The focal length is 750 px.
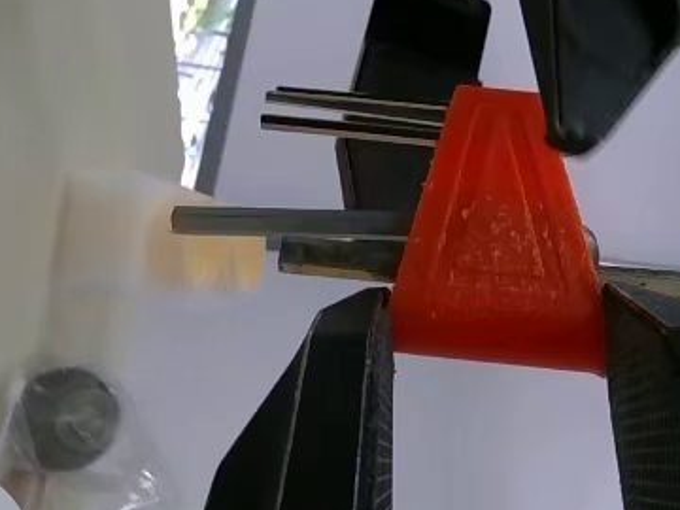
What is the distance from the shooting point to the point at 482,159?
0.111 m

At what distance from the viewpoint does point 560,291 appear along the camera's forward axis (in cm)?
9.6

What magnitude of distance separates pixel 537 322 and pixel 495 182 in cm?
2.4

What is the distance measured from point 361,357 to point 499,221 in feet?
0.117

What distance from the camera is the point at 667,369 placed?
0.237 feet

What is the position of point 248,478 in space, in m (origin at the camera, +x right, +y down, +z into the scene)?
(-0.008, 0.020, 0.067)

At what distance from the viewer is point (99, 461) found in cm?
42.7

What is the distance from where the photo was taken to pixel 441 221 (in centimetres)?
10.6

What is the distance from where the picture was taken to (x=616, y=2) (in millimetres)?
95

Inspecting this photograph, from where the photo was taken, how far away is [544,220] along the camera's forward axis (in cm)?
10.3

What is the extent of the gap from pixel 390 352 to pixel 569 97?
0.042 meters

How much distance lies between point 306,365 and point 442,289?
0.026 meters

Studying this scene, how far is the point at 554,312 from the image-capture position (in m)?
0.094

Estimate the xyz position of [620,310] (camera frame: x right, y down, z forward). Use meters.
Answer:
(0.034, 0.007, 0.089)

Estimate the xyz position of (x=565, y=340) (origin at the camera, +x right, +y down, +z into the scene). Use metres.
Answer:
(0.029, 0.011, 0.093)

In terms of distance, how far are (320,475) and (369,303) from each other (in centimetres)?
3.3

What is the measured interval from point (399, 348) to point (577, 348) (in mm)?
23

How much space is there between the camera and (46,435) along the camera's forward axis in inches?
15.71
